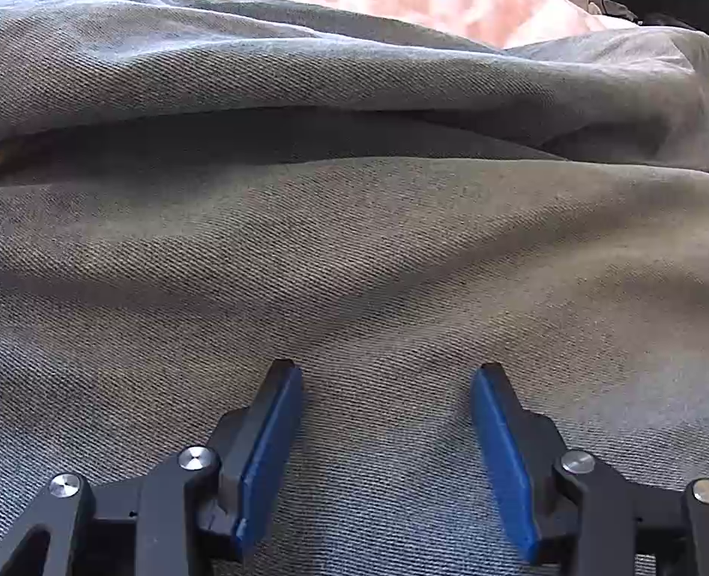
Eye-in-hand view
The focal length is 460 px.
Compute the depth of the spot at (503, 317) in camera coordinates. (in inches)
Answer:
4.9 inches.
Say the depth of the spot at (396, 382). (in inches)
Answer:
4.6 inches.
Estimate the camera's range to the spot at (377, 425). (in inches)
Answer:
4.4 inches.
